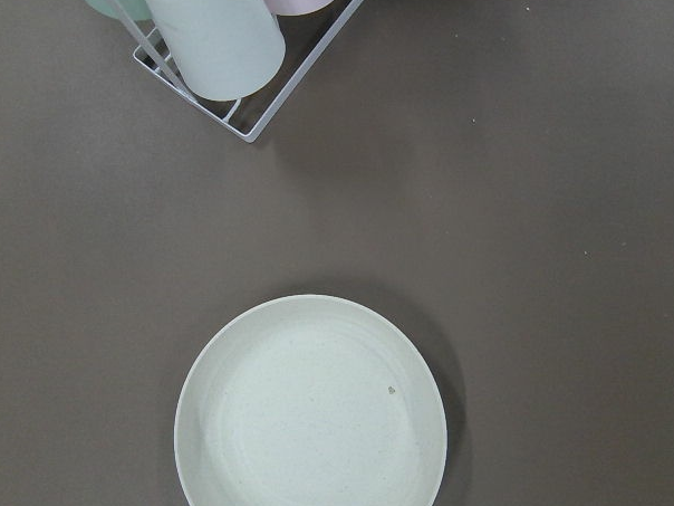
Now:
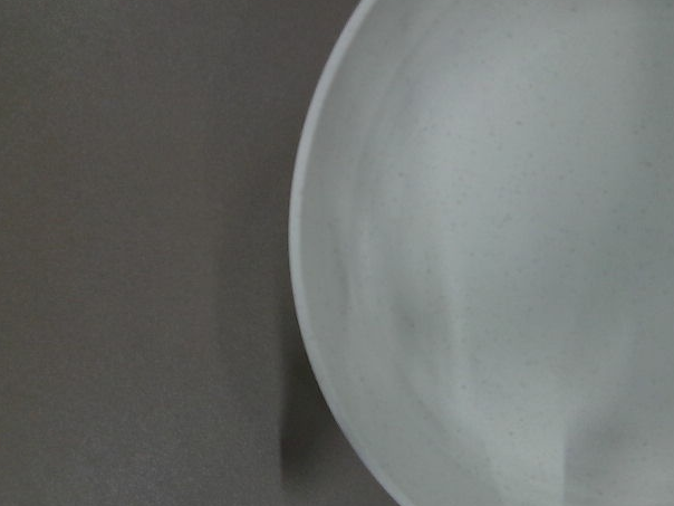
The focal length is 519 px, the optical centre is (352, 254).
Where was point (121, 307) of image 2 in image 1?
[106, 454]
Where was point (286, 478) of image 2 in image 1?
out of view
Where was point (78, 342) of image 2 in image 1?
[88, 469]
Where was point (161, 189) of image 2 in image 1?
[124, 405]
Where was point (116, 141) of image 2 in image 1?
[108, 386]
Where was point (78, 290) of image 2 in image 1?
[90, 447]
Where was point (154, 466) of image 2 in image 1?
out of view
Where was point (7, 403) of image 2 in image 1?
[58, 496]
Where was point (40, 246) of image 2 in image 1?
[76, 429]
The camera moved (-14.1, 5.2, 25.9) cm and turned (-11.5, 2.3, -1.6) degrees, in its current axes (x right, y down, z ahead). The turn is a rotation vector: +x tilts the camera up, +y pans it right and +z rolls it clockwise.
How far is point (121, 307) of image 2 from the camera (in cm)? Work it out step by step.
Same point in image 1: (106, 454)
Lens distortion: small
Corrected for the turn = (106, 454) rotated by (11.5, -2.3, 1.6) degrees = (90, 337)
Parallax in x = 90 - 121 = -31 px
Pixels from centre = 90 - 352 = -262 px
Depth = (focal length · move right - pixels from centre · move ahead) / parallax = (519 · (-14.1) - (-262) · 25.9) / (-31) = (-7317.9 - (-6785.8)) / (-31) = -532.1 / (-31) = 17.2 cm
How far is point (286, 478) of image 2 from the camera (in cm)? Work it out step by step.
Same point in image 1: out of view, so can't triangulate
Estimated depth ≈ 16.5 cm
